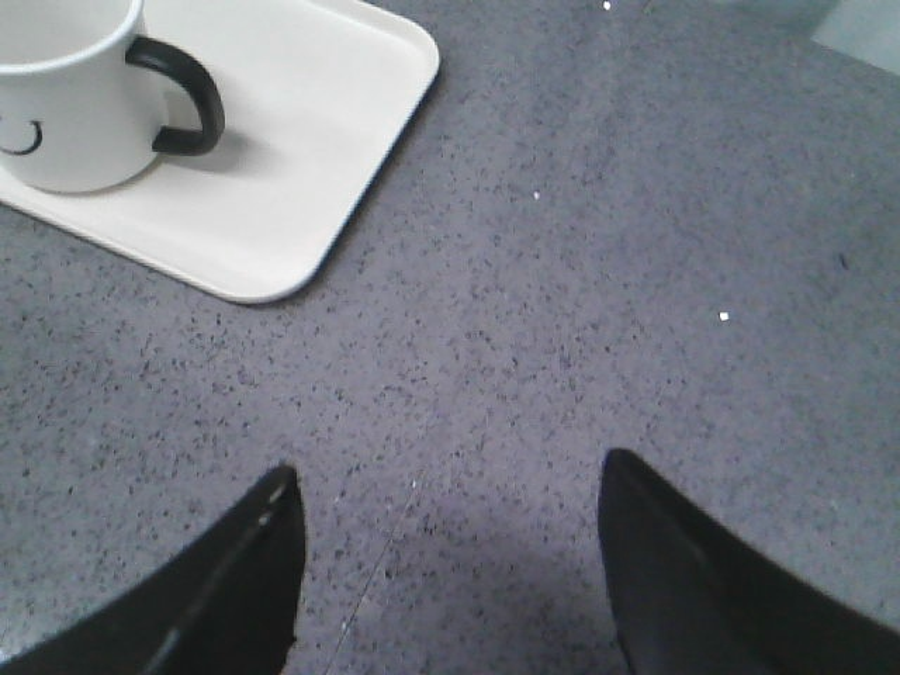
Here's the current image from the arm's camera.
So how far away from us is the white mug in this picture?
=> 30.1 centimeters
From the jaws, how far left or right is the white mug?
=> 16.1 centimeters left
How much up-down offset separates the white mug from the TCP's approach line in the tool frame?
=> 5.4 centimeters up
